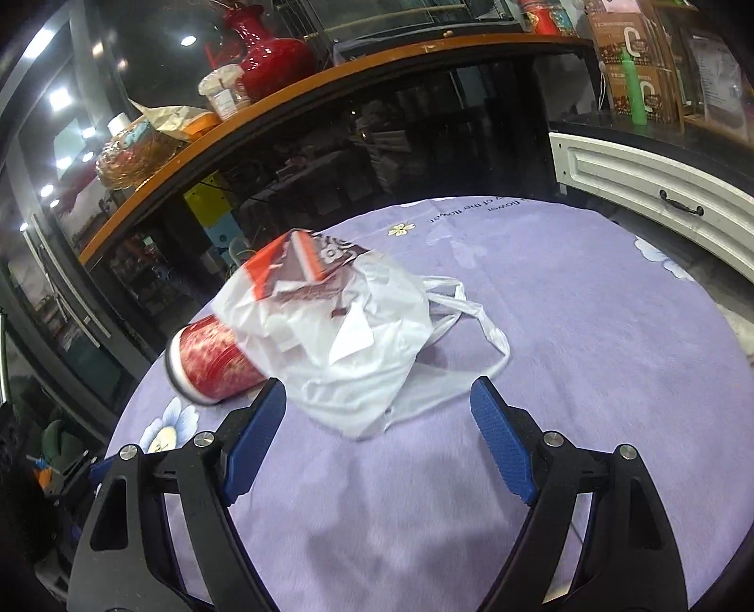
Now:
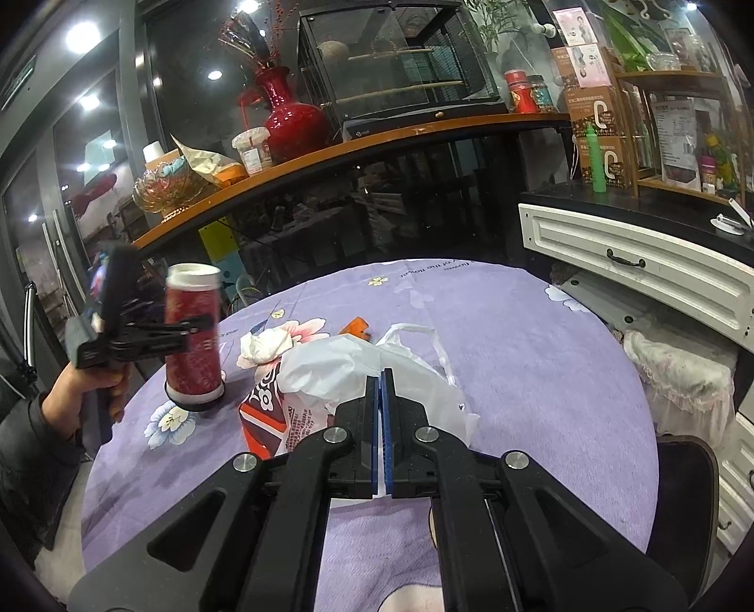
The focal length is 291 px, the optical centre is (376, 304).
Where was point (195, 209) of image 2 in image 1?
[164, 172]
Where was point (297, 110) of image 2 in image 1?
[276, 46]
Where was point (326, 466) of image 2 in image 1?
on the gripper
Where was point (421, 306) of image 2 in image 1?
[472, 264]
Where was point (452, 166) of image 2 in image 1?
[457, 99]
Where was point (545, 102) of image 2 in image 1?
[566, 25]
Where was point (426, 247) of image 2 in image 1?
[437, 185]
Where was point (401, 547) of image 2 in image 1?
out of view
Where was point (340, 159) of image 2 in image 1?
[333, 90]
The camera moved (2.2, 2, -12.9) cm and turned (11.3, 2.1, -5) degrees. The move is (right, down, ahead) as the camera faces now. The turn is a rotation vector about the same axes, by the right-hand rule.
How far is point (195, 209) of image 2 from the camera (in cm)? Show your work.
In image 1: (164, 172)
Lens distortion: too large to triangulate
Estimated depth ≈ 56.5 cm
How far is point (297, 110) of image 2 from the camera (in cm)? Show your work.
In image 1: (276, 46)
Lens distortion: too large to triangulate
Estimated depth ≈ 77.0 cm
